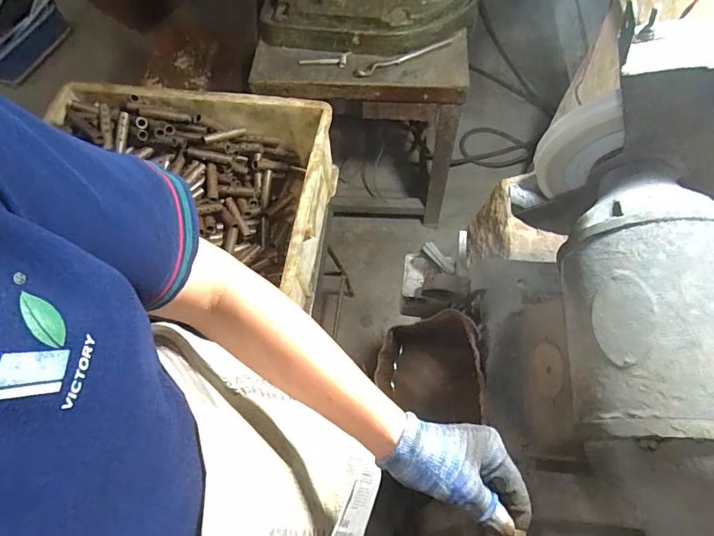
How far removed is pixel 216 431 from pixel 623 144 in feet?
1.533

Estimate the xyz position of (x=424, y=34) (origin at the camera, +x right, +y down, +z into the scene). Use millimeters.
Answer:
(162, -559, 1044)

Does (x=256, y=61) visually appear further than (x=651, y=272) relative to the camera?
Yes

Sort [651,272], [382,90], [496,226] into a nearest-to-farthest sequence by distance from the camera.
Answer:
[651,272] < [496,226] < [382,90]

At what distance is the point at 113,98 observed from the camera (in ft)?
2.425

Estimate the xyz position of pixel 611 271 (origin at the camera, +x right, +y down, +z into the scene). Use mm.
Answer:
(219, 3, 378)

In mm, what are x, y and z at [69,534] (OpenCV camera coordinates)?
(-120, 112, 189)

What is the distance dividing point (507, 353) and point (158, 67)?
1.387 meters

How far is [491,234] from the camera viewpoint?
891 mm

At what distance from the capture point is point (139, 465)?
23.3 centimetres

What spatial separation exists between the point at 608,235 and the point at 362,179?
131.0 centimetres

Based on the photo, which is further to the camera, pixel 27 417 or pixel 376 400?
pixel 376 400

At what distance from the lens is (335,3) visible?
1.021m

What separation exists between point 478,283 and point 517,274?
0.057 meters

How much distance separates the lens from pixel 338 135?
1792mm

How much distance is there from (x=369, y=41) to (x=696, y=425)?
3.251 ft

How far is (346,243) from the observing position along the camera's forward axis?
61.06 inches

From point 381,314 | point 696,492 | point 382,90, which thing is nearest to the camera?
point 696,492

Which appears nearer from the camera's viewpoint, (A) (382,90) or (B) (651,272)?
(B) (651,272)

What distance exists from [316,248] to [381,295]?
27.72 inches

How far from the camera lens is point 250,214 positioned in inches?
29.87

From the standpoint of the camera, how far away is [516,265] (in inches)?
25.68

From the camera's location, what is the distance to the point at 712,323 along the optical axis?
0.324 metres
